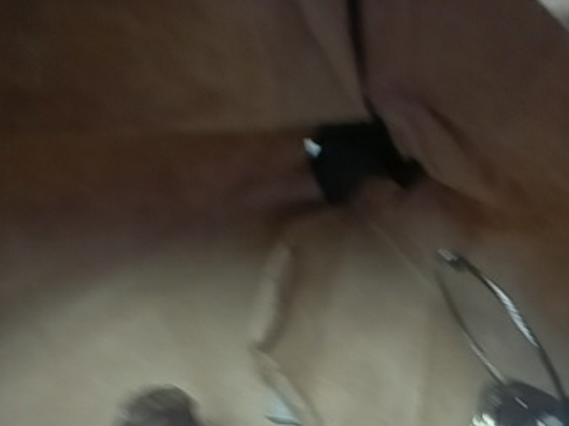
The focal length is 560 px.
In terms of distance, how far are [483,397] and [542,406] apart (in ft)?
0.05

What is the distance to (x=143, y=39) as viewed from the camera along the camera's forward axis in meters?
0.10

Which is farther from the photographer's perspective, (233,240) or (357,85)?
(233,240)

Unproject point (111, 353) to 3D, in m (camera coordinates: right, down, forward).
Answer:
(-0.046, 0.036, 0.144)

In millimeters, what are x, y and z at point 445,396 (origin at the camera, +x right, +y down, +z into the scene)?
(41, 46, 137)

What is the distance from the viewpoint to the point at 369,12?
3.88 inches

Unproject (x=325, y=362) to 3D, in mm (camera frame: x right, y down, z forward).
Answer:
(10, 38, 142)

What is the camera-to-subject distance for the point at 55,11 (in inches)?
3.81

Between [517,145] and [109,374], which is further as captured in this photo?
[109,374]

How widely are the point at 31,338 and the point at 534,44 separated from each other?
13.2 centimetres

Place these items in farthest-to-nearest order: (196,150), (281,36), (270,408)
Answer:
(196,150), (270,408), (281,36)

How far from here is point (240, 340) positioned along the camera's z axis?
148 mm

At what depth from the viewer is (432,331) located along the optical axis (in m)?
0.15

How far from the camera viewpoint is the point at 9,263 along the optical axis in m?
0.14

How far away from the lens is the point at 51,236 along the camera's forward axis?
0.15m

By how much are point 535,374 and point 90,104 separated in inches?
4.91

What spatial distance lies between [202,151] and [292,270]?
0.142 feet

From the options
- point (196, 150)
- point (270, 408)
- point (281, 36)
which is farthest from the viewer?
point (196, 150)

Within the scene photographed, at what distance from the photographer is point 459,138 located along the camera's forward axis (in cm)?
12.3

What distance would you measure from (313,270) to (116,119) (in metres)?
0.06

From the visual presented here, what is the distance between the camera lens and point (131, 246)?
0.16m

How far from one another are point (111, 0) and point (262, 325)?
0.251 feet
